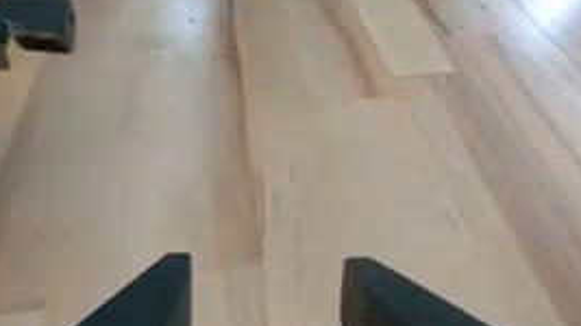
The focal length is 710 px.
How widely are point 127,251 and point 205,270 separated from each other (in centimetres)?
4.0

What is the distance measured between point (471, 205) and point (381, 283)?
0.848ft

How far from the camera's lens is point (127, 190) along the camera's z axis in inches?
14.16

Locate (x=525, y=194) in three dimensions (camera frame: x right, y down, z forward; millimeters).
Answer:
(111, 15, 349)

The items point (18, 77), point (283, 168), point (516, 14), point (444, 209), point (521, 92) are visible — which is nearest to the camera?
point (444, 209)

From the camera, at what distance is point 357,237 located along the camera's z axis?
1.067 ft

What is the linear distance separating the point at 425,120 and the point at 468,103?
1.31 inches

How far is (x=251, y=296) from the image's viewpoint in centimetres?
29.5

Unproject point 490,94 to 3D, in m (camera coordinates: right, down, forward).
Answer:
(0.117, -0.041, 0.432)

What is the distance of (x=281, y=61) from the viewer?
479mm

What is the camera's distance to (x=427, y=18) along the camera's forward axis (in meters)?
0.533

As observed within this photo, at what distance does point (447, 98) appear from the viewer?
0.428 m

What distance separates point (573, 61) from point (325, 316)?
10.68 inches

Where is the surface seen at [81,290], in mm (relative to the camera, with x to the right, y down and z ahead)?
(-91, 55, 298)

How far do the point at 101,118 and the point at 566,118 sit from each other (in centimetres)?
26.9

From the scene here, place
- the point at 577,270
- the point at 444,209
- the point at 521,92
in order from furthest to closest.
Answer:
1. the point at 521,92
2. the point at 444,209
3. the point at 577,270

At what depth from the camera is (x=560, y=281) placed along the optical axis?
30.0 centimetres

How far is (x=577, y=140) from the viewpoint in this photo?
38.8 centimetres

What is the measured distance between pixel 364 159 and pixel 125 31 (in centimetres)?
24.9

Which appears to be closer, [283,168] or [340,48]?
[283,168]

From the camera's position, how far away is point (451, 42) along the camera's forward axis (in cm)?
49.5

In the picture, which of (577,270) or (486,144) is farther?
(486,144)

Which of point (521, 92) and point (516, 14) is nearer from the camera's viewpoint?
point (521, 92)
